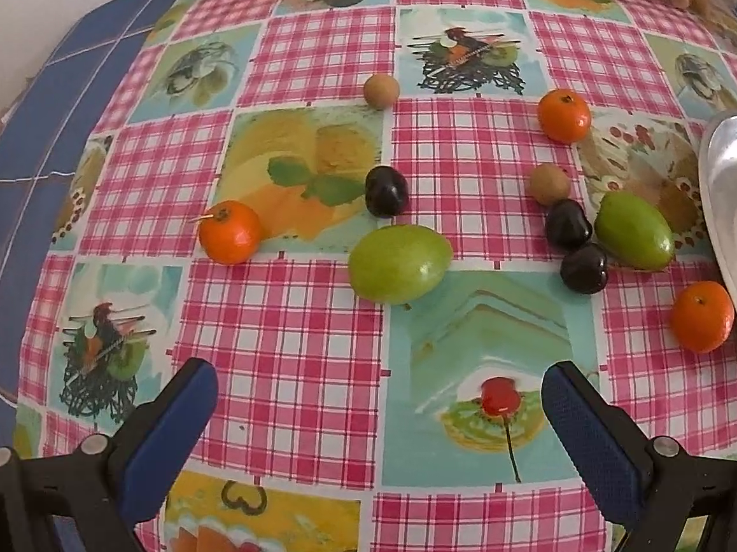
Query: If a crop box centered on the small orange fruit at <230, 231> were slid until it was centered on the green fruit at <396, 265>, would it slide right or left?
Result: Right
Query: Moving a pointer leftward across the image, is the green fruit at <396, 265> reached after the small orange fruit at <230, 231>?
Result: No
